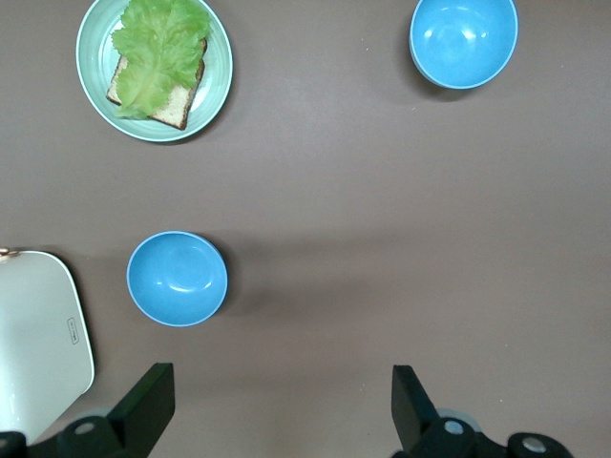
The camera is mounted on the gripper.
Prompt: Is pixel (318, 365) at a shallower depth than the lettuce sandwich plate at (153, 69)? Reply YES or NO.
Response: NO

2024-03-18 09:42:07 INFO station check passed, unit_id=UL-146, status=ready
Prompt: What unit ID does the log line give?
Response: UL-146

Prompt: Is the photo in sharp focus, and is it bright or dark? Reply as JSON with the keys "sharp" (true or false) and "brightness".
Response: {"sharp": true, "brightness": "bright"}

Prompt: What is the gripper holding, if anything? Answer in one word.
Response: Nothing

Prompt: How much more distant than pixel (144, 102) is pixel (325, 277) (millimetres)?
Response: 79 mm

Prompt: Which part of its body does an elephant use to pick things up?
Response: An elephant picks things up with its trunk.

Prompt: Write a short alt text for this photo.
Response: A robot gripper above a grey-brown surface with two blue bowls, a pale object and lettuce on bread on a plate.

